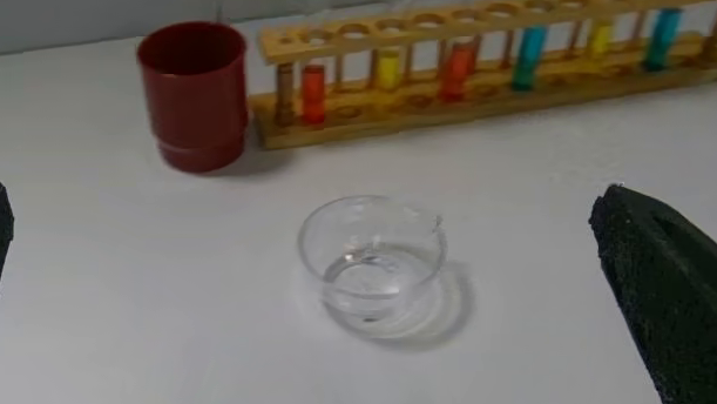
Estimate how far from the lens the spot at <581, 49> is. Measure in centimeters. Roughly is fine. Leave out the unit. 69
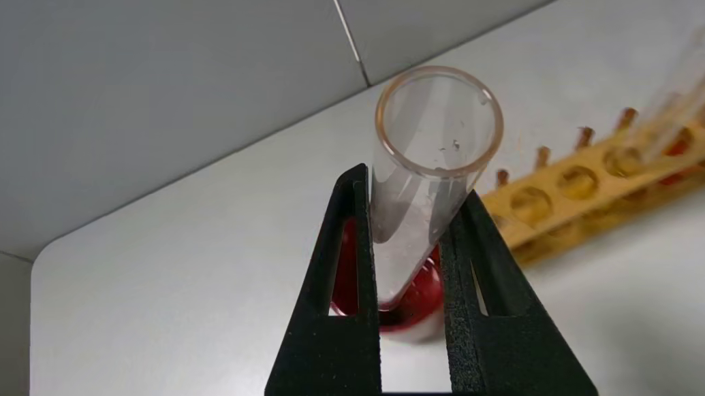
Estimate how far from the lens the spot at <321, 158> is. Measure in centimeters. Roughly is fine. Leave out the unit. 41
